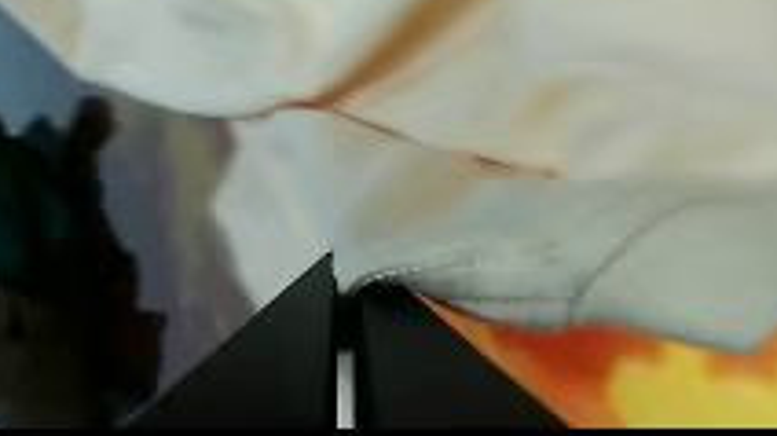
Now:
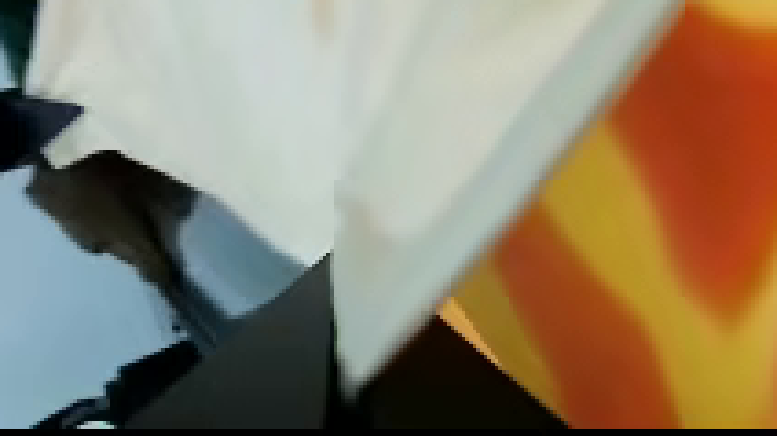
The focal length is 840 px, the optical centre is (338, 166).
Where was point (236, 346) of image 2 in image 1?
on the gripper
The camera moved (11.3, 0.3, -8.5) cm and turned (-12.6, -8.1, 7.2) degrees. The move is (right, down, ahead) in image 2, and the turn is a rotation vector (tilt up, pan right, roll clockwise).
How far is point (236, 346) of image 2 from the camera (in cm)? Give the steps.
Same point in image 1: it moves with the camera, so can't triangulate
Depth ~ 16.8 cm
